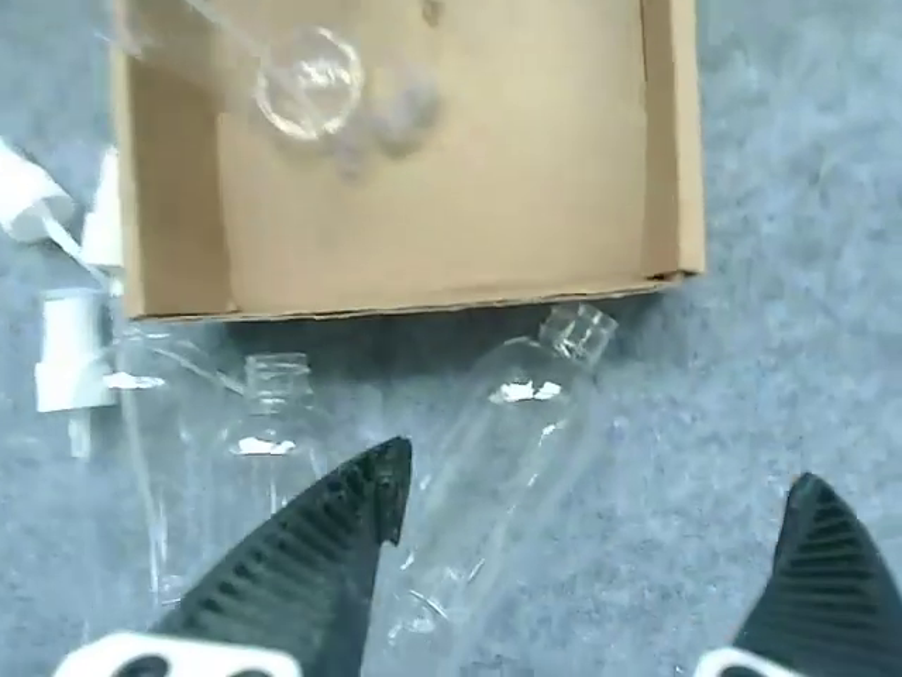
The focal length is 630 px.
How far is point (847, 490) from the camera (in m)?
0.18
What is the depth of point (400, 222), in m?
0.20
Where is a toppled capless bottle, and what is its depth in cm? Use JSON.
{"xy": [516, 409], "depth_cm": 19.7}
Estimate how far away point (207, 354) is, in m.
0.22
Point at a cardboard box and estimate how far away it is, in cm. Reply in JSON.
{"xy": [479, 196], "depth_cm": 19.7}
